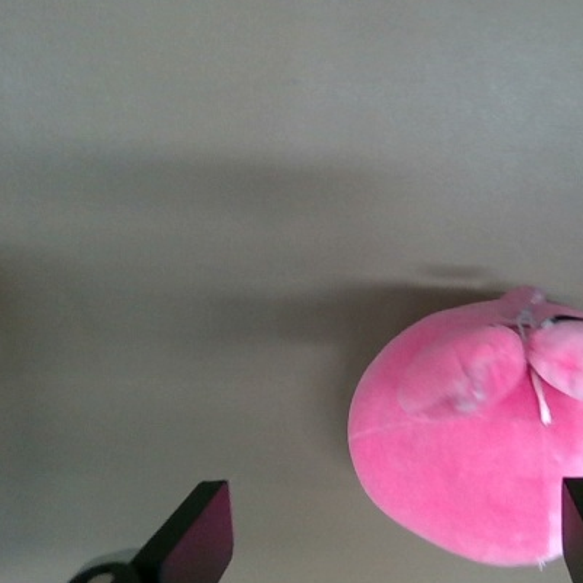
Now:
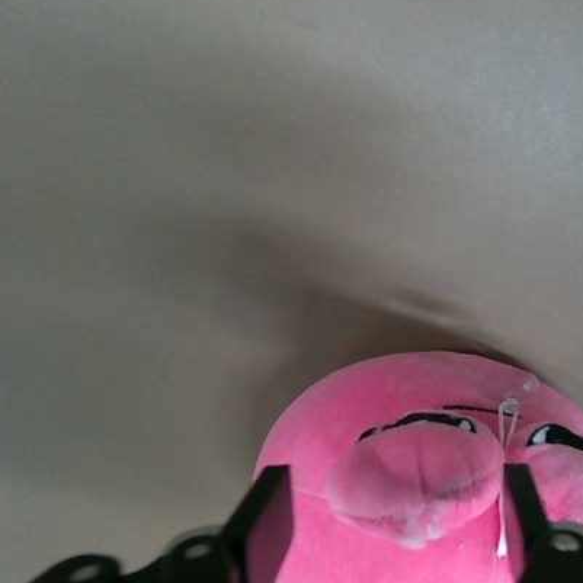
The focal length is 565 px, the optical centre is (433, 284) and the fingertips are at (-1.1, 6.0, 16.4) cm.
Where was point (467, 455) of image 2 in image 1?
[489, 339]
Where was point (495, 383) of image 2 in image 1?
[510, 306]
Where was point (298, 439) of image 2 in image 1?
[373, 394]
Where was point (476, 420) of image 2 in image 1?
[497, 323]
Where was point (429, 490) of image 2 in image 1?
[468, 368]
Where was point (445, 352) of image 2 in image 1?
[472, 303]
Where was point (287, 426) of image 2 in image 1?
[362, 391]
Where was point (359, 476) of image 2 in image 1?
[419, 378]
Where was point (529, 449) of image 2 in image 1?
[541, 329]
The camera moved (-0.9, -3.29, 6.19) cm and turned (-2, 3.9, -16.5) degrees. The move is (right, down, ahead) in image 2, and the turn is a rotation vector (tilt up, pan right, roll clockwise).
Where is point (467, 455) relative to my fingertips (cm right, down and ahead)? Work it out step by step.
In image 1: (489, 339)
Lens distortion: small
With the camera's turn undone = (489, 339) rotated by (2, -3.9, 16.5) degrees = (436, 327)
Disparity in y = 327 - 455 = -128 px
Pixels from centre = 327 - 284 = 43 px
Depth = (focal length × move down - pixels from centre × move ahead) / disparity = (565 × (-3.29) - 43 × 6.19) / (-128) = (-1858.85 - 266.17) / (-128) = -2125.02 / (-128) = 16.6 cm
Right of the camera = (x - centre x) × depth / focal length = (467 - 433) × 16.6 / 565 = 1.0 cm
Down from the camera = (y - centre y) × depth / focal length = (455 - 284) × 16.6 / 565 = 5.0 cm
From the fingertips = (right, down, depth) - fingertips = (1.0, 5.0, 16.6) - (-1.1, 6.0, 16.4) = (2.1, -1.0, 0.2) cm
Between the fingers? maybe
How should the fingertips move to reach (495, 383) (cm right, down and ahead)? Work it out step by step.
In image 1: (510, 306)
Lens distortion: small
With the camera's turn undone = (510, 306) rotated by (2, -3.9, 16.5) degrees = (465, 302)
Disparity in y = 302 - 383 = -81 px
Pixels from centre = 302 - 284 = 18 px
Depth = (focal length × move down - pixels from centre × move ahead) / disparity = (565 × (-3.29) - 18 × 6.19) / (-81) = (-1858.85 - 111.42) / (-81) = -1970.27 / (-81) = 24.3 cm
Right of the camera = (x - centre x) × depth / focal length = (495 - 433) × 24.3 / 565 = 2.7 cm
Down from the camera = (y - centre y) × depth / focal length = (383 - 284) × 24.3 / 565 = 4.3 cm
From the fingertips = (right, down, depth) - fingertips = (2.7, 4.3, 24.3) - (-1.1, 6.0, 16.4) = (3.8, -1.7, 7.9) cm
Between the fingers? no
